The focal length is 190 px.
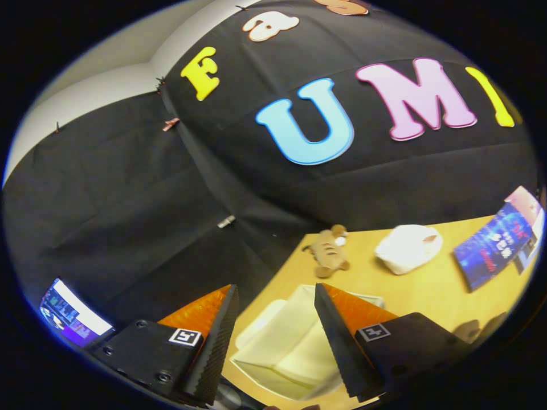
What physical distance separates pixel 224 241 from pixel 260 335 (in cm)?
74.5

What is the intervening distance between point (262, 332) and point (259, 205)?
77.0 cm

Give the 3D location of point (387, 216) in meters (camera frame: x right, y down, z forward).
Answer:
(0.438, 0.047, 0.622)

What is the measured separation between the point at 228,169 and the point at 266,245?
53.8cm

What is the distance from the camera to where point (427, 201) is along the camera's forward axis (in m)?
0.493

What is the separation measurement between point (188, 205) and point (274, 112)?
2.238ft

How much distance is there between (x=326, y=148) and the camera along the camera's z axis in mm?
625

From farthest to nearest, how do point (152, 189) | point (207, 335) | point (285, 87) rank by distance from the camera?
point (152, 189) > point (285, 87) > point (207, 335)

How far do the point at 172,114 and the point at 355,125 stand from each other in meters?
1.129

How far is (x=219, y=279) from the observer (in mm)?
881

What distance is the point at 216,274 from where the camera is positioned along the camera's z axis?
88.7 cm

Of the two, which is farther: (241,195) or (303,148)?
(241,195)

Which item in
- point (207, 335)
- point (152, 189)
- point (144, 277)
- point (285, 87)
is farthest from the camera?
point (152, 189)

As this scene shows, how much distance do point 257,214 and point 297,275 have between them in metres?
0.480

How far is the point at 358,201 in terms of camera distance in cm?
66.8

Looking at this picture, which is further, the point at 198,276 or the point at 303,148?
the point at 198,276

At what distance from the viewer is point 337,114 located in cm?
52.5

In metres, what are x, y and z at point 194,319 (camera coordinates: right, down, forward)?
(-0.048, 0.077, 0.084)

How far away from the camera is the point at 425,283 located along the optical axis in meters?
0.308

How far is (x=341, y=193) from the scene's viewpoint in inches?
27.37

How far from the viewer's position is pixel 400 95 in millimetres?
365

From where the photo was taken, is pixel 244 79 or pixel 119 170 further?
pixel 119 170

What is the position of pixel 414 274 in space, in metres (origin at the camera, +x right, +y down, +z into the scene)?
(0.375, 0.208, 0.358)
